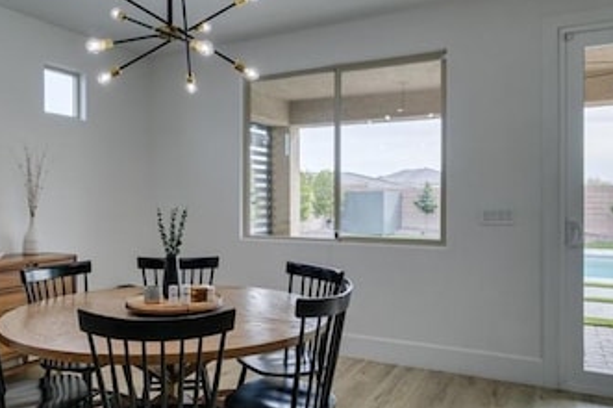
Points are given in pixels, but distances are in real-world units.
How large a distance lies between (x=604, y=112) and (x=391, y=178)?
5.12ft

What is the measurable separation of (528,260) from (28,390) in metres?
3.40

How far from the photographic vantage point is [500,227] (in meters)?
4.12

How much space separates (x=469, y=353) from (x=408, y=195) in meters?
1.31

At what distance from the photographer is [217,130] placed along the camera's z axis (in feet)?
16.7

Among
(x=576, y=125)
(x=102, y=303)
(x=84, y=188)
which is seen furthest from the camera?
(x=84, y=188)

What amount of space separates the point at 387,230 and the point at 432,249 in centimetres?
41

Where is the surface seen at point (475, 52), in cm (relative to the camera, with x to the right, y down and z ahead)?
(127, -117, 419)

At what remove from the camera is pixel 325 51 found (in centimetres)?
468

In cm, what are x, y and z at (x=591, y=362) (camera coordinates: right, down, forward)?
(196, 110, 392)

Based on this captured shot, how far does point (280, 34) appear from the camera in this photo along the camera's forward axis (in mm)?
4821

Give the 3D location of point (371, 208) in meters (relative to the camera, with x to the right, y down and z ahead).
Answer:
(0.54, 0.04, 4.62)

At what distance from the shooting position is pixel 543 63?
3.99m

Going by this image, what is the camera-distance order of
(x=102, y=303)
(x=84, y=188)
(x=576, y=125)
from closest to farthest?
(x=102, y=303) < (x=576, y=125) < (x=84, y=188)

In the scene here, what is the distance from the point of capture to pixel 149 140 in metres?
5.39

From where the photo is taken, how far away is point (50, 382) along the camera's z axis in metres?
2.32

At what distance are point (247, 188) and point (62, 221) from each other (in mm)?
1739

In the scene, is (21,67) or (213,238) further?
(213,238)

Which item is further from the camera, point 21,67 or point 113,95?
point 113,95

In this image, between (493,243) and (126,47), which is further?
(126,47)

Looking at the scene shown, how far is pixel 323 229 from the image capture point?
4788mm

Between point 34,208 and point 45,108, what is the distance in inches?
35.8

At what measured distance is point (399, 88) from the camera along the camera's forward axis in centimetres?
456
